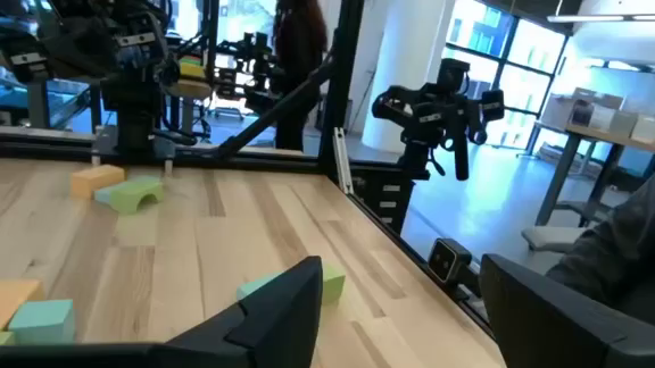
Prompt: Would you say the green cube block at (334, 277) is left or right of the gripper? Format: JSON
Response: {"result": "left"}

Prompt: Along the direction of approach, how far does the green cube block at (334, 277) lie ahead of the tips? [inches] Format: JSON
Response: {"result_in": 9.6}

